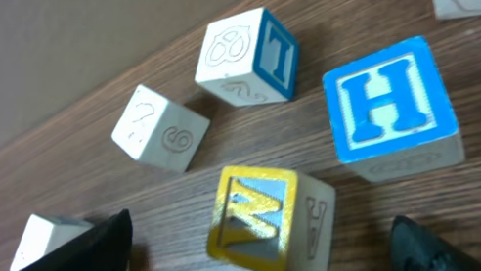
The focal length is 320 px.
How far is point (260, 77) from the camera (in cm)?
13.2
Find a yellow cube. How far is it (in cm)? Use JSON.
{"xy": [271, 228], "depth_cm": 9.6}
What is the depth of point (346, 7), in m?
0.152
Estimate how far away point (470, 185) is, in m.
0.099
